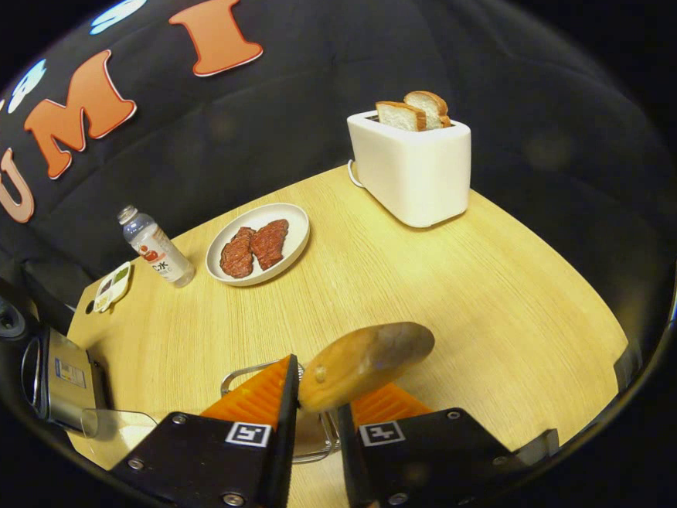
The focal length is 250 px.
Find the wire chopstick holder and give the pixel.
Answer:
(248,370)

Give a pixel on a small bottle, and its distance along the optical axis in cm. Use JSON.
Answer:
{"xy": [154, 246], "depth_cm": 34.0}

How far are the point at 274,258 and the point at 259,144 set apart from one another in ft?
1.169

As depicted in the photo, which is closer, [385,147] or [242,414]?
[242,414]

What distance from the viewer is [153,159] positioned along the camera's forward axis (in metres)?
0.442

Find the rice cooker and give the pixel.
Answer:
[62,368]

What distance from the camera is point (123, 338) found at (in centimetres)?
33.4

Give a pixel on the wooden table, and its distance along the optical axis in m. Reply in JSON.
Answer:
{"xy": [434, 291], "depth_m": 0.281}

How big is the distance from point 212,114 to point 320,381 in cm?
61.0

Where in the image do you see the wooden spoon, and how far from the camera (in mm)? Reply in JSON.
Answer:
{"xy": [368, 360], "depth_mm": 76}

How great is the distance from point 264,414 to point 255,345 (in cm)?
22.2

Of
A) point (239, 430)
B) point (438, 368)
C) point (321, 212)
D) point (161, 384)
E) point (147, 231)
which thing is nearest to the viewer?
point (239, 430)

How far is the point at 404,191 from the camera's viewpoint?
0.309 m

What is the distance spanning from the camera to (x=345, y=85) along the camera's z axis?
18.80 inches

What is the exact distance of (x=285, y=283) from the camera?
35.5 centimetres

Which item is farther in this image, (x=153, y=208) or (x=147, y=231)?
(x=153, y=208)

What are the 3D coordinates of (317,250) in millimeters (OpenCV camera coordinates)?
(-33, -7, 391)

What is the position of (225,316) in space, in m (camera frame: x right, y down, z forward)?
(-0.167, 0.108, 0.333)

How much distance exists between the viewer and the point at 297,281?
352mm

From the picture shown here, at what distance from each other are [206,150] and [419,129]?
0.488 metres

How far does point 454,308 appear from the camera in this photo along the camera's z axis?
0.839 ft

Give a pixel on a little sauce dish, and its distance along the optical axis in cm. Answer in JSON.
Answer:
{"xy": [111, 286], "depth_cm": 46.0}

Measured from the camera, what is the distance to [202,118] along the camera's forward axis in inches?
16.87
